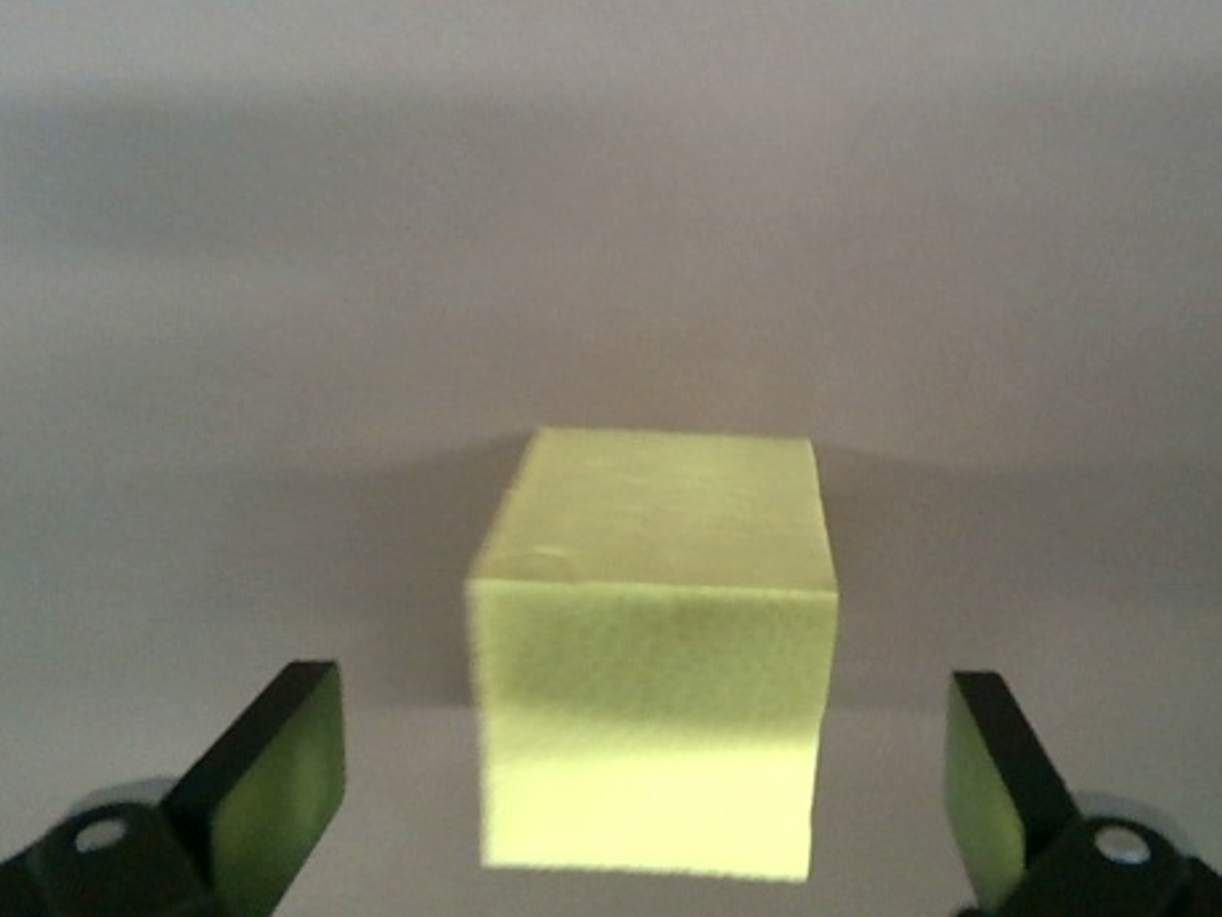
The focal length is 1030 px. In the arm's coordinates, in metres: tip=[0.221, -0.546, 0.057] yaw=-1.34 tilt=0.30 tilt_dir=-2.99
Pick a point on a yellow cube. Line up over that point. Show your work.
Yellow cube: pixel (648, 679)
Spot straight below the gripper: (649, 696)
Gap right in the picture ~ 0.001 m
Gap up in the picture ~ 0.003 m
Picture right, in the arm's axes = (cos(yaw), sin(yaw)) = (cos(-1.34), sin(-1.34)) = (0.229, -0.973)
Picture up, in the arm's axes = (-sin(yaw), cos(yaw)) = (0.973, 0.229)
Move = gap right * picture right + gap up * picture up = 0.001 * (0.229, -0.973) + 0.003 * (0.973, 0.229) = (0.003, 0.000) m
New position = tip + move = (0.221, -0.546) + (0.003, 0.000) = (0.224, -0.546) m
Distance to move = sqrt(0.003**2 + 0.000**2) = 0.003 m
Already lined up (within 0.02 m)? 0.003 < 0.02, so yes
